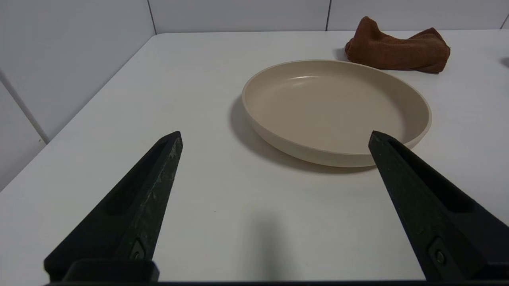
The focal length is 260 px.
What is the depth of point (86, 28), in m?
0.360
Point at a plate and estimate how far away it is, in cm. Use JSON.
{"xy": [336, 107], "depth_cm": 33.4}
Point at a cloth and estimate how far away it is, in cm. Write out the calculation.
Position in the image: (397, 51)
Endpoints: (350, 39), (449, 55)
Apparent size = √((449 − 350)² + (55 − 39)²) = 100 px
Physical size ≈ 15.1 cm
Distance = focal length × physical size ÷ apparent size = 260 × 15.1 ÷ 100 = 39.3 cm
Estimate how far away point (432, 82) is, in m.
0.394
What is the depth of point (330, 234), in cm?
21.2
